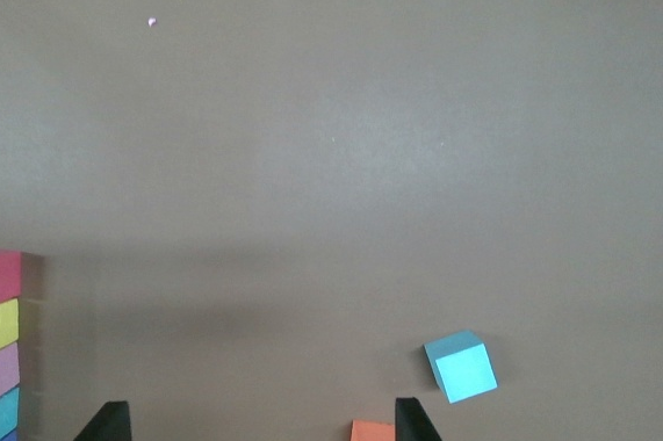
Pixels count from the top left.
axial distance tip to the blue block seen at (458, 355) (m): 0.365
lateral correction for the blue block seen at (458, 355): right
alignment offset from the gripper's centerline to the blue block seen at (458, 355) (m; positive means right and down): (0.213, 0.123)
